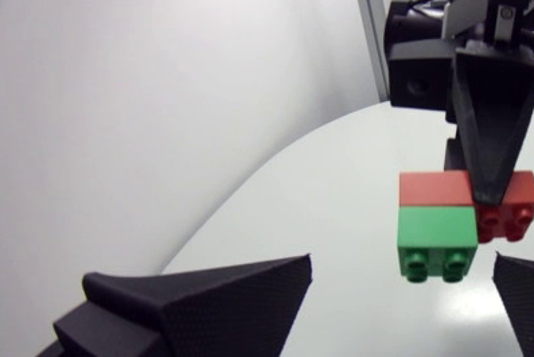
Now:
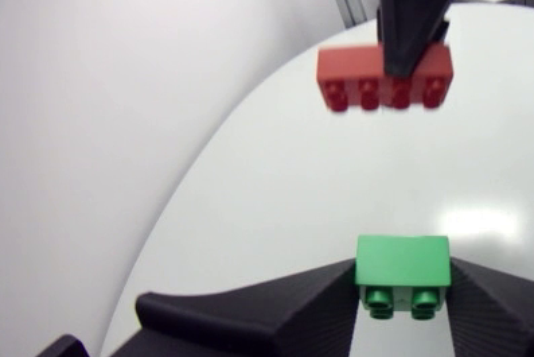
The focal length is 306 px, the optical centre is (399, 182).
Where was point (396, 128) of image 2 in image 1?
hidden
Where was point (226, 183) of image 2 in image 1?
[254, 241]
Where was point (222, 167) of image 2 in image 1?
[251, 224]
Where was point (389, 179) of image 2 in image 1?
hidden
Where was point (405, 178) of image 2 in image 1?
hidden
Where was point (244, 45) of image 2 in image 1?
[282, 105]
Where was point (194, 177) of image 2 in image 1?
[220, 227]
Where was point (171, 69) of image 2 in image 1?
[211, 116]
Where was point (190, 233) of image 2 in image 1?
hidden
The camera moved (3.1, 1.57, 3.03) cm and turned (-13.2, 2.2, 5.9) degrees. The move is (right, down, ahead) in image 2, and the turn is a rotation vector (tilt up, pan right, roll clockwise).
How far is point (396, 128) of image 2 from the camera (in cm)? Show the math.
In image 1: hidden, so can't triangulate
Estimated depth ~ 46.2 cm
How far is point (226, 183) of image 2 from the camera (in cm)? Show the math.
In image 1: (254, 241)
Lens distortion: too large to triangulate
Estimated depth ~ 49.4 cm
